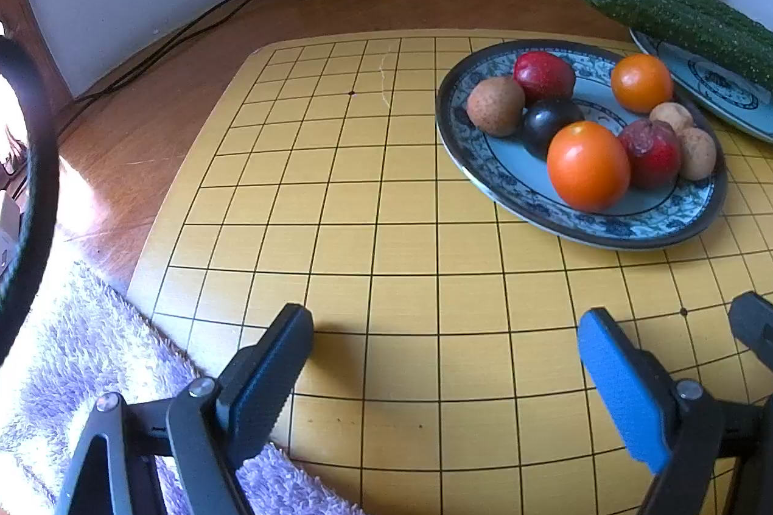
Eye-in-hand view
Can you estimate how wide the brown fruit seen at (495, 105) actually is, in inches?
1.0 in
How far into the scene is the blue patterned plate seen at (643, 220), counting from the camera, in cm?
13.9 cm
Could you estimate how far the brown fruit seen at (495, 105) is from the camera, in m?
0.153 m
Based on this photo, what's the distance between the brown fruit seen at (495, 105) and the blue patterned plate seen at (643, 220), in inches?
3.1 in
